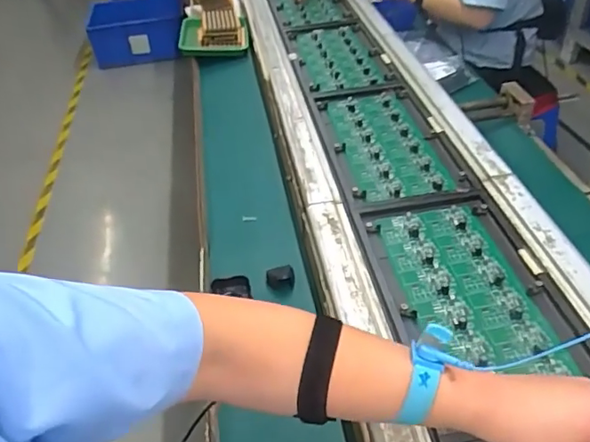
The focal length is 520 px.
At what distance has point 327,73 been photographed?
40.90 inches

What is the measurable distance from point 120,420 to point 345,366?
0.510 ft

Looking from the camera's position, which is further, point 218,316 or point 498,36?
point 498,36

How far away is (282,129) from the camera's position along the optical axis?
2.973 feet

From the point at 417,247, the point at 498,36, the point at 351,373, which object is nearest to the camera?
the point at 351,373

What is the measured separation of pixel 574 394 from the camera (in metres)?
0.368

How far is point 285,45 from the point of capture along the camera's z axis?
3.818 feet

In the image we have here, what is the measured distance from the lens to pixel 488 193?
27.98 inches

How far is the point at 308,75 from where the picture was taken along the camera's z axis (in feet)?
3.436

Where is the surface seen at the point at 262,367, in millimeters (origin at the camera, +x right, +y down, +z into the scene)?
(-23, 103, 370)

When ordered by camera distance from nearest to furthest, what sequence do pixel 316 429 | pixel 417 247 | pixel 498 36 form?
pixel 316 429 → pixel 417 247 → pixel 498 36

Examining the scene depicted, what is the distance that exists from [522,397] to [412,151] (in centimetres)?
50.1

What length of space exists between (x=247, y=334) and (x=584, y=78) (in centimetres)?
234.4

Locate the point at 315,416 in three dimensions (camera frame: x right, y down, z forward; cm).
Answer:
(1.6, 15.2, 40.9)

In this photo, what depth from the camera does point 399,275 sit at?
0.625 m

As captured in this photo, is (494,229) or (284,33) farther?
(284,33)

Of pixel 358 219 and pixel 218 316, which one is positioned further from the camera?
pixel 358 219

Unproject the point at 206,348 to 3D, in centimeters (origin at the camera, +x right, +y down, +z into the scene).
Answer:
(-6.2, 9.0, 37.1)

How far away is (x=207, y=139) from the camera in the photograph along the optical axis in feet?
4.844

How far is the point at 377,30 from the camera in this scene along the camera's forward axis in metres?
1.158

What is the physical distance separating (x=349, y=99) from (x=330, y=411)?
66.6cm

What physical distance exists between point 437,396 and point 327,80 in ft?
2.452

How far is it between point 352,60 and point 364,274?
60.8cm
